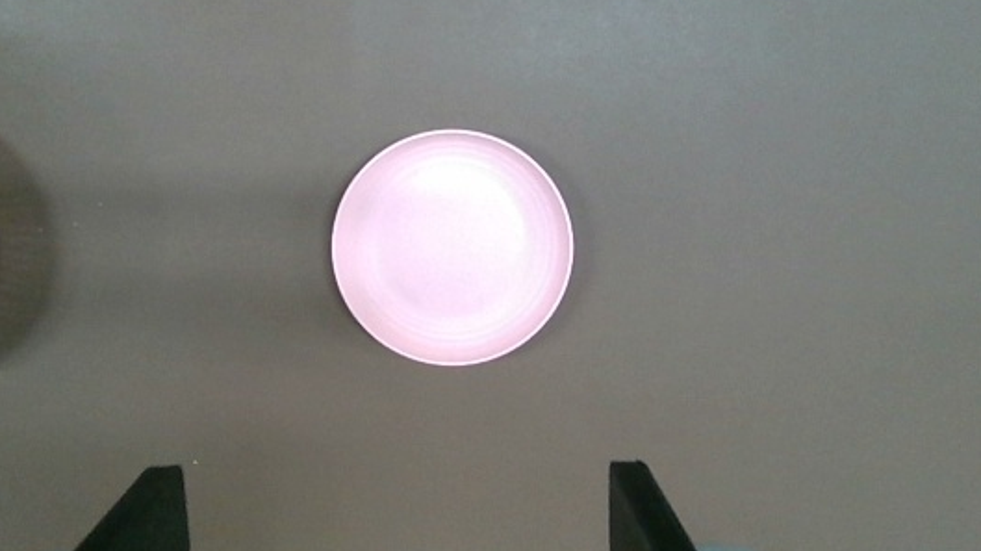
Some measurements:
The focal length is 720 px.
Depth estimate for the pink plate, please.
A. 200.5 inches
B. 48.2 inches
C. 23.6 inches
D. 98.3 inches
C
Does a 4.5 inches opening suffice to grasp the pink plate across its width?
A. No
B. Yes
A
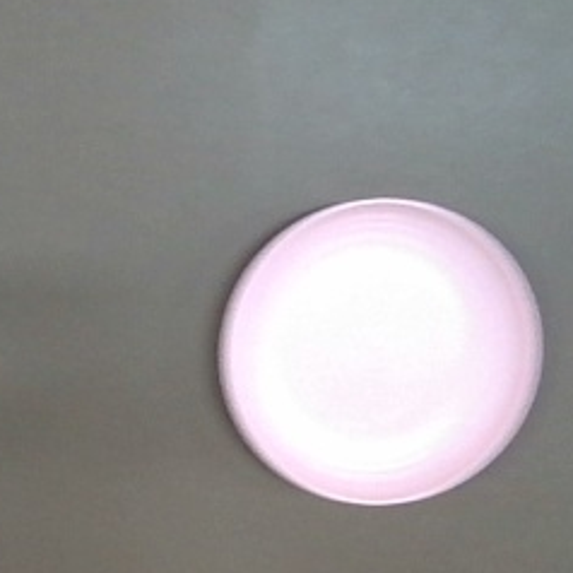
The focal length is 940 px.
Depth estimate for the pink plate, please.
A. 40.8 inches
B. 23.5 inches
B
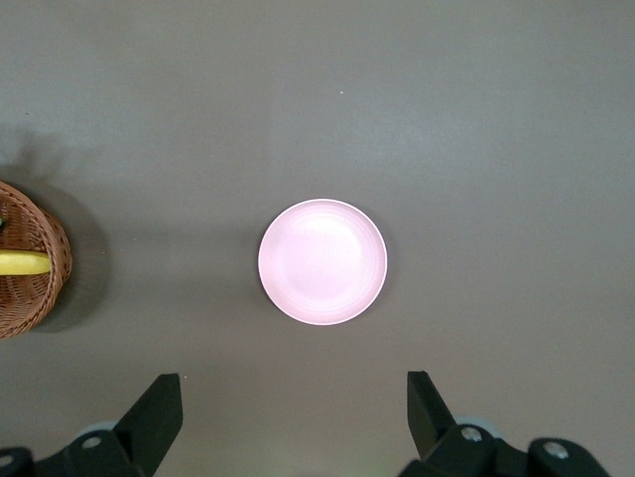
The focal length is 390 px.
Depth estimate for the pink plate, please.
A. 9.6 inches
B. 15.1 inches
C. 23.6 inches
C
